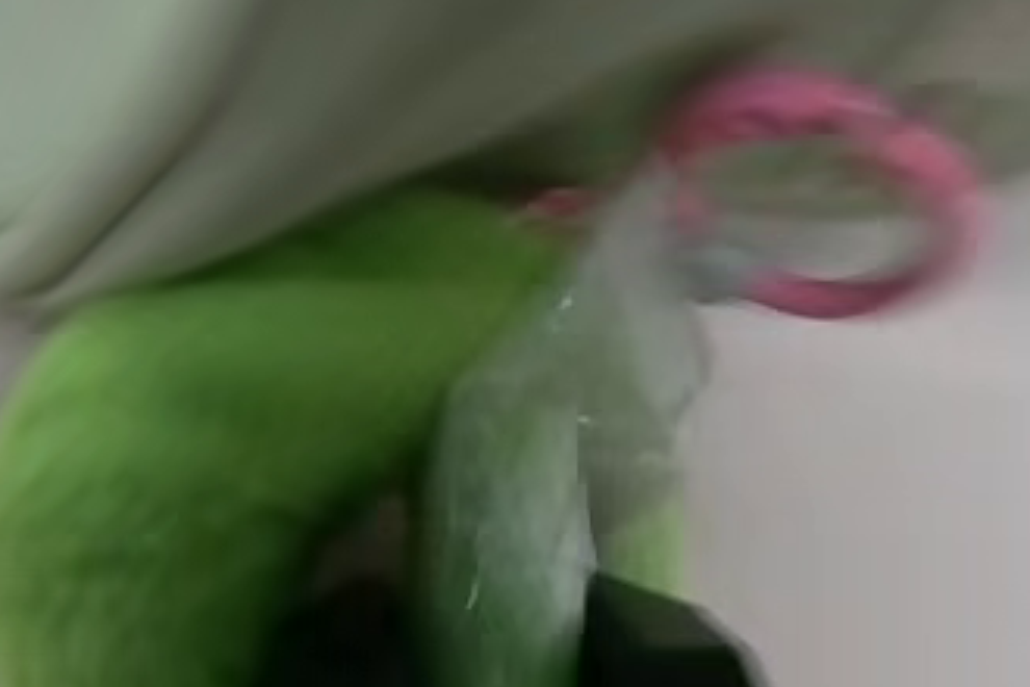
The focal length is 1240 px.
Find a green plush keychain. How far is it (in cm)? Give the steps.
Pixel: (195, 485)
Endpoints: (39, 350), (317, 535)
Span in the image = sqrt((317 - 39)**2 + (535 - 350)**2) = 334 px
Real span ~ 2.4 cm
Distance from the camera = focal length * real span / span in the image = 1240 * 2.4 / 334 = 8.9 cm
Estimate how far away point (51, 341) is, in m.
0.088
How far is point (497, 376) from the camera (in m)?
0.088
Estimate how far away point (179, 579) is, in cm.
8.5
